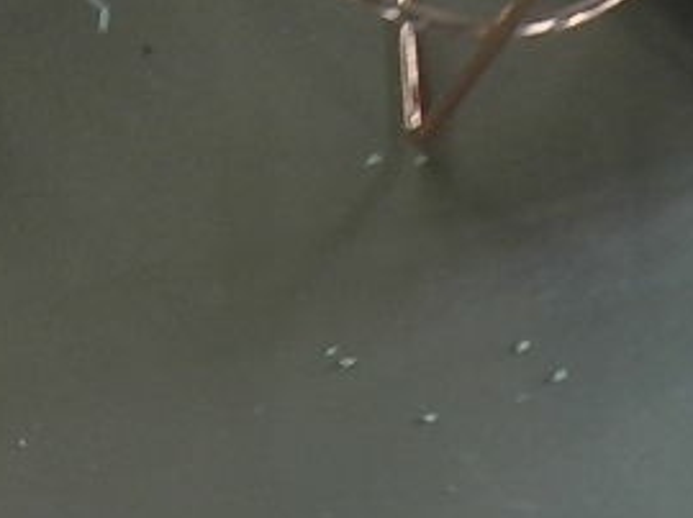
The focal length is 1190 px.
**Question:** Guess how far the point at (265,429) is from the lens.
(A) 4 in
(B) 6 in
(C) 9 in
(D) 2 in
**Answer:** (C)

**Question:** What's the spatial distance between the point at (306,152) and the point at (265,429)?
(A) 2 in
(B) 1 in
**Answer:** (A)

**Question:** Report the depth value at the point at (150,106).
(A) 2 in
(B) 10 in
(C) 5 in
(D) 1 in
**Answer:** (B)

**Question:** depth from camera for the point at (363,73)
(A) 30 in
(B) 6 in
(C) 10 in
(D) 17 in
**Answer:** (C)

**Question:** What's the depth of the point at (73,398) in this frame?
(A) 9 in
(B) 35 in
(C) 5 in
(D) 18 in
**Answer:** (A)

